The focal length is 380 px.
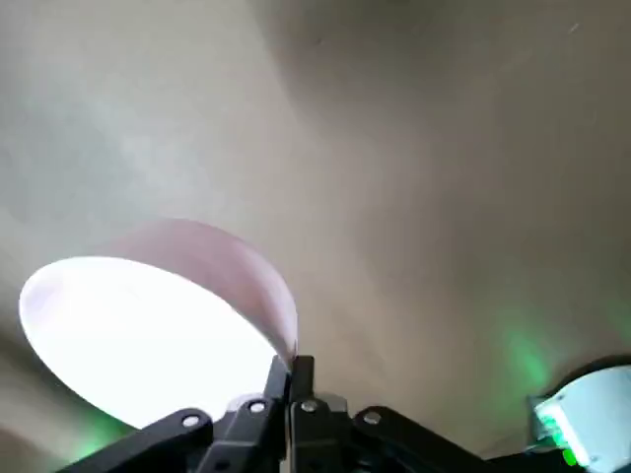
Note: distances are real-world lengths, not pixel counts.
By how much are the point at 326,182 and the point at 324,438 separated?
0.886ft

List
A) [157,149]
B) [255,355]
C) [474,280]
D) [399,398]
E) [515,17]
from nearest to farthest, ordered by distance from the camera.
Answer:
[255,355] → [515,17] → [157,149] → [474,280] → [399,398]

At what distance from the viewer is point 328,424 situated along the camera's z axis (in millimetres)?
99

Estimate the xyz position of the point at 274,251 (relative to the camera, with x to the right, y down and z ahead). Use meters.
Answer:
(-0.043, 0.014, 0.389)

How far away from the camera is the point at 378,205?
1.172 feet

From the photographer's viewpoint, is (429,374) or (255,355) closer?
(255,355)

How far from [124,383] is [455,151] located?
11.54 inches

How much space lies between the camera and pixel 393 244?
1.267ft

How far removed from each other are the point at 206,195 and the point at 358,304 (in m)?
0.208

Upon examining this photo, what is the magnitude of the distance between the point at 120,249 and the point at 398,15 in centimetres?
24.1

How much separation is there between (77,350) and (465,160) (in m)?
0.310

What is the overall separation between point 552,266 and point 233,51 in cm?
38.1

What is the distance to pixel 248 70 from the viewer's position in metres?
0.282

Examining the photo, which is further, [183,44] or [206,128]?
[206,128]

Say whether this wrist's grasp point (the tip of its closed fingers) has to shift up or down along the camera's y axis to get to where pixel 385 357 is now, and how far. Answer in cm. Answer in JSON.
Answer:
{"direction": "down", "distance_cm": 10.3}

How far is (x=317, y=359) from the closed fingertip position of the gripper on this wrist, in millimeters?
363

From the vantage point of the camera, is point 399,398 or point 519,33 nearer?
point 519,33

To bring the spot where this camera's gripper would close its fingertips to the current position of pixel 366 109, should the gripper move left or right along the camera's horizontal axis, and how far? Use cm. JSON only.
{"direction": "right", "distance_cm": 4.8}

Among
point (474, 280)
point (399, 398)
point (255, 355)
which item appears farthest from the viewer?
point (399, 398)

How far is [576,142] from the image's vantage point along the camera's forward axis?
321mm

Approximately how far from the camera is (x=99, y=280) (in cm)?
17.7

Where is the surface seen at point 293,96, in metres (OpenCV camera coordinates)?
(-0.018, -0.110, 0.294)

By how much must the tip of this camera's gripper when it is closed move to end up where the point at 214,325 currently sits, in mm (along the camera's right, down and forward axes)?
(-47, -7, 50)

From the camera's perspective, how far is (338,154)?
0.325 meters

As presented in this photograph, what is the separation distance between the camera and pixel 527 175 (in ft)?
1.115

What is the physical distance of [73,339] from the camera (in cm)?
17.6

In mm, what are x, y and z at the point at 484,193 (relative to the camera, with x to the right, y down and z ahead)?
(155, -41, 351)
